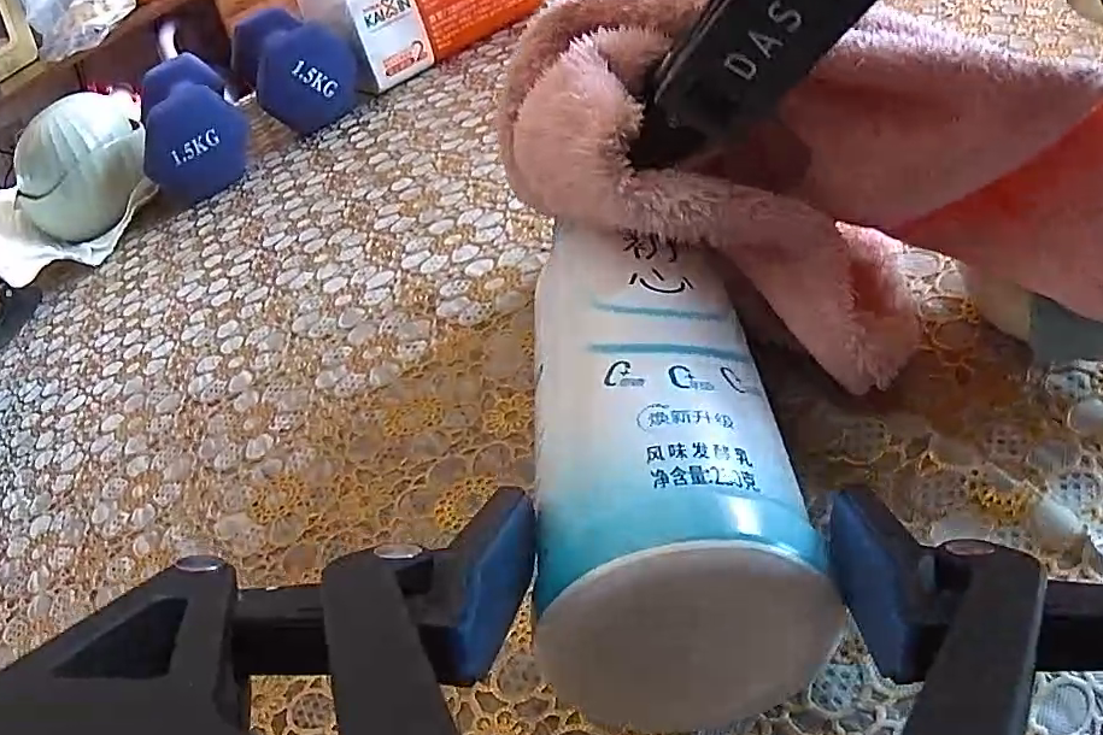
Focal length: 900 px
Prompt: Check whether the width of the white plastic bottle is under 0.08 m. True or false?
Response: true

Prompt: Estimate the distance from the camera to the white plastic bottle. Reply in plain English.
Response: That's 0.120 m.

